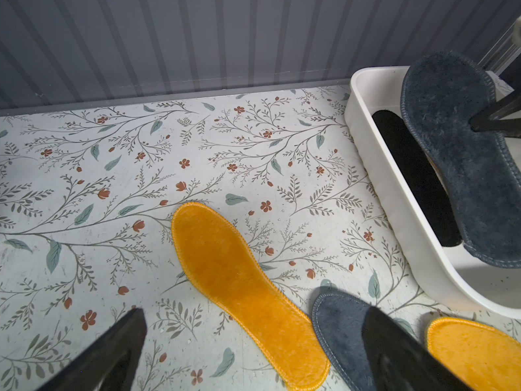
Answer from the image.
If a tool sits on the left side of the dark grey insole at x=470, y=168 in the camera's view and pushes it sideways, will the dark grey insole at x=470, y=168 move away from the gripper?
Yes

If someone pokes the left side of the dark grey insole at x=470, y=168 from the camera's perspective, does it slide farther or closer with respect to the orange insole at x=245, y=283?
Farther

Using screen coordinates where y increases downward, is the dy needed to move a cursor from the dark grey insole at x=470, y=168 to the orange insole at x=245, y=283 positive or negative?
Positive

